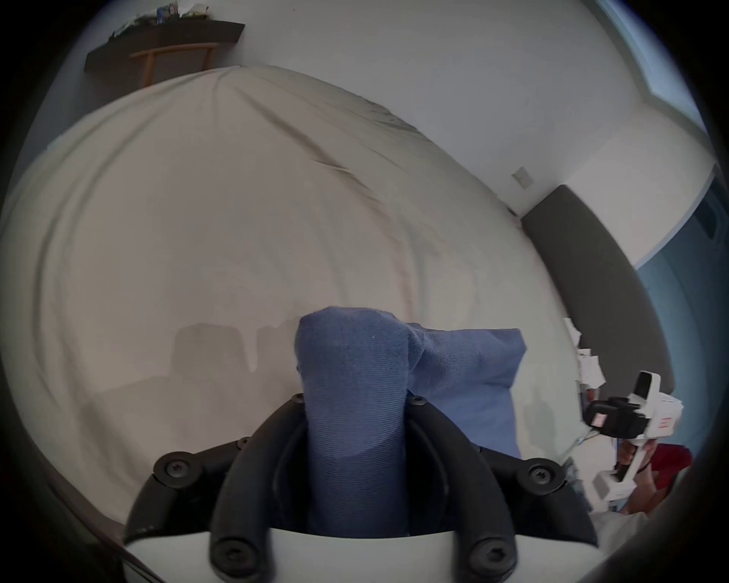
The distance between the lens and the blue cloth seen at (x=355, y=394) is 7.4 cm.
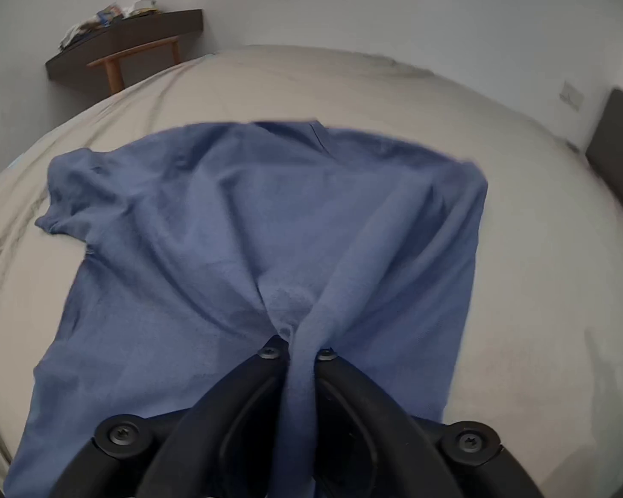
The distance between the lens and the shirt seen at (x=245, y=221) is 16.4 cm.
